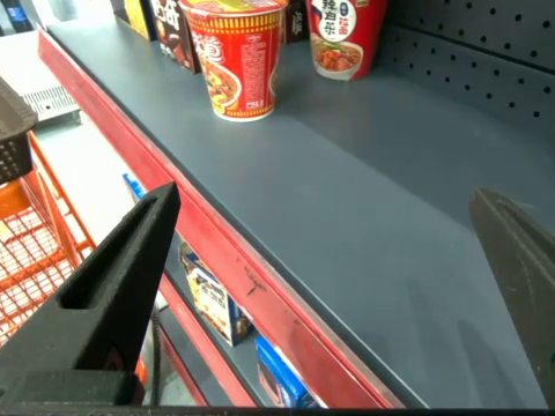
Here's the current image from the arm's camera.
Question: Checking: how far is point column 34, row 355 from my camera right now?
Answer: 0.069 metres

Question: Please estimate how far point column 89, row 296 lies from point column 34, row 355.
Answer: 0.018 metres

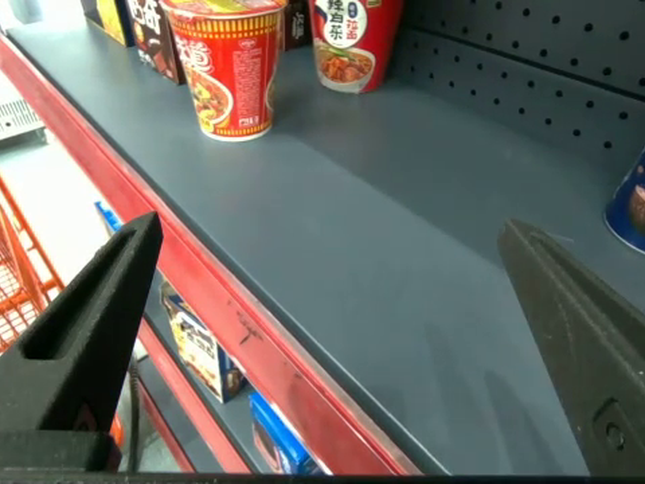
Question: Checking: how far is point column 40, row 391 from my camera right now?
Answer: 0.068 metres

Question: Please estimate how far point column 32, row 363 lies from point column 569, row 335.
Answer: 0.103 metres

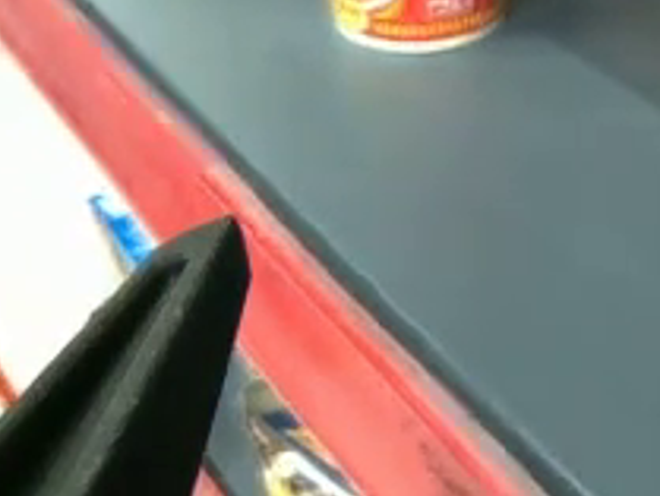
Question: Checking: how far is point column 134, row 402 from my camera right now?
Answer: 0.097 metres

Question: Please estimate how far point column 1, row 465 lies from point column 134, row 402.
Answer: 0.011 metres

